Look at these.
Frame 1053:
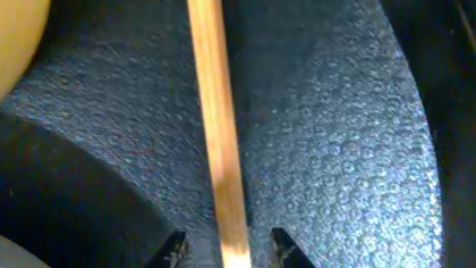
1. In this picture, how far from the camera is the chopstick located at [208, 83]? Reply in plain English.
From the lens, the chopstick located at [208, 83] is about 0.097 m away.
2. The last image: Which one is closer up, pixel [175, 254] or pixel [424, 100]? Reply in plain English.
The nearer to the camera, of pixel [175, 254] and pixel [424, 100], is pixel [175, 254].
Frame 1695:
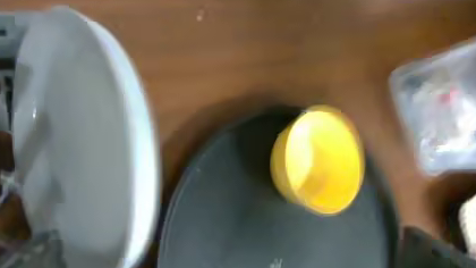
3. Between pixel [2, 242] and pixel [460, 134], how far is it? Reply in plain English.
The 3D distance between pixel [460, 134] and pixel [2, 242] comes to 0.665 m.
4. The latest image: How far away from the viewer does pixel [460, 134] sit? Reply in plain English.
The distance from the camera to pixel [460, 134] comes out to 0.629 m.
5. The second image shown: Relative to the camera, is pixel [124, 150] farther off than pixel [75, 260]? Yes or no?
no
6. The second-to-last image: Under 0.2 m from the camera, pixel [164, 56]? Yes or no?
yes
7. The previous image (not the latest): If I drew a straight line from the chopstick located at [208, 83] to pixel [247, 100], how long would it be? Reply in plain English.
The distance separating the chopstick located at [208, 83] and pixel [247, 100] is roughly 0.012 m.
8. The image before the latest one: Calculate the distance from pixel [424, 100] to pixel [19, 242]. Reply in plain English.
As the crow flies, pixel [424, 100] to pixel [19, 242] is 0.127 m.
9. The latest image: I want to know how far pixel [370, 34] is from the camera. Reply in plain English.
From the lens, pixel [370, 34] is about 0.613 m away.
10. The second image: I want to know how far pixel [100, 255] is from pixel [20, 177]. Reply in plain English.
Pixel [20, 177] lies at a distance from pixel [100, 255] of about 0.134 m.
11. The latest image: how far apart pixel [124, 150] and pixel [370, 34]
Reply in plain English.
The real-world distance between pixel [124, 150] and pixel [370, 34] is approximately 0.541 m.
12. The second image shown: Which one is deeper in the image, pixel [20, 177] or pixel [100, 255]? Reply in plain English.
As for pixel [100, 255] and pixel [20, 177], the farther away is pixel [20, 177].
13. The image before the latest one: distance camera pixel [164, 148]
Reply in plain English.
The range from the camera to pixel [164, 148] is 0.106 m.
